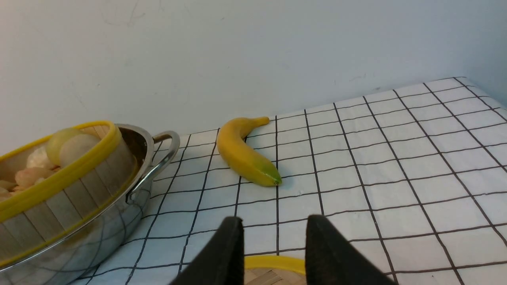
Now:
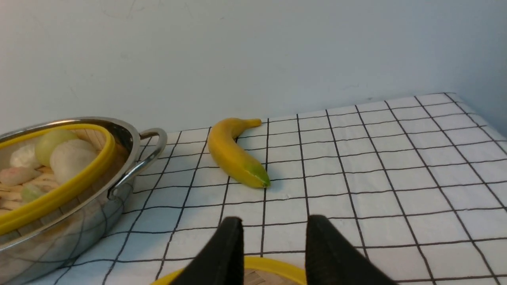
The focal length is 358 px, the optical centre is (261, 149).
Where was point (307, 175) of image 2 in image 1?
[318, 170]
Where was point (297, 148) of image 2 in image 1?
[306, 144]
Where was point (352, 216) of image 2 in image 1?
[367, 208]
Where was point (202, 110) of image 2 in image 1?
[209, 112]
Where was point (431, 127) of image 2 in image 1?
[442, 113]
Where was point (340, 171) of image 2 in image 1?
[351, 164]
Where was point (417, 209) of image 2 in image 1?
[433, 197]
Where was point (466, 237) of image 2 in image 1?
[486, 222]
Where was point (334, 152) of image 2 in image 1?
[345, 145]
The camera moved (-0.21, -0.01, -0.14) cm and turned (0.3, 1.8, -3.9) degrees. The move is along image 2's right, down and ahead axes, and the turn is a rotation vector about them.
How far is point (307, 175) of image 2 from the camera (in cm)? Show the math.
Match in image 1: (318, 170)
Lens distortion: small
Without the rotation = (318, 170) rotated by (-0.3, -1.8, 3.9) degrees = (305, 175)
Shift in x = 305 - 307 = -2 px, too small to triangulate
Depth: about 44.2 cm
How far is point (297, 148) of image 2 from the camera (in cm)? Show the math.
Match in image 1: (306, 144)
Lens distortion: small
Without the rotation = (306, 144) rotated by (-0.3, -1.8, 3.9) degrees = (295, 149)
Shift in x = 295 - 297 = -2 px, too small to triangulate
Depth: about 49.9 cm
